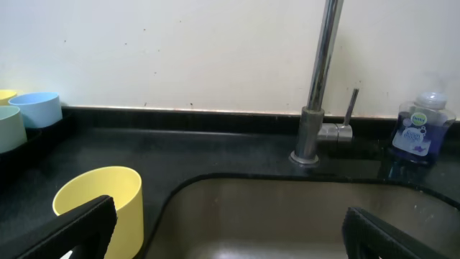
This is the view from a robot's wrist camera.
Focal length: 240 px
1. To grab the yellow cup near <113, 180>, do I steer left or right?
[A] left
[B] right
A
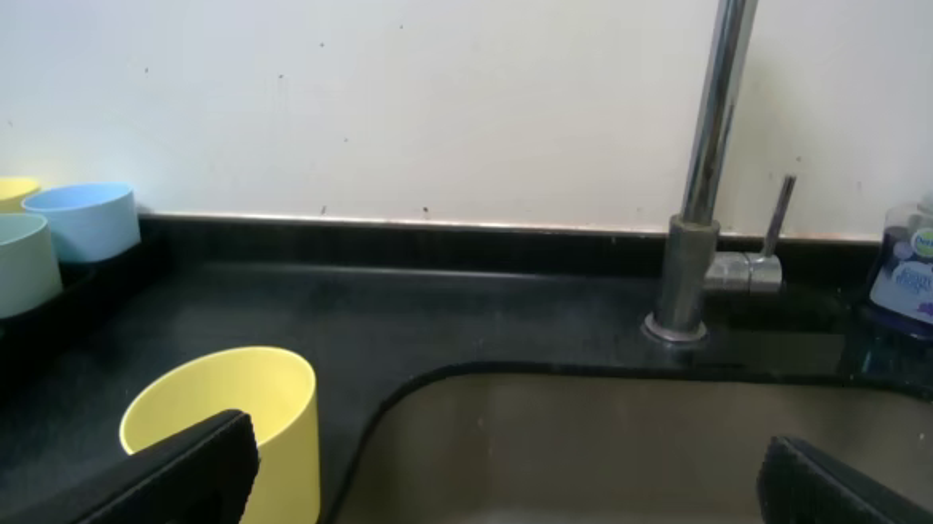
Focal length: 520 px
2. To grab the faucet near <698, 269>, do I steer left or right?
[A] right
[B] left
A
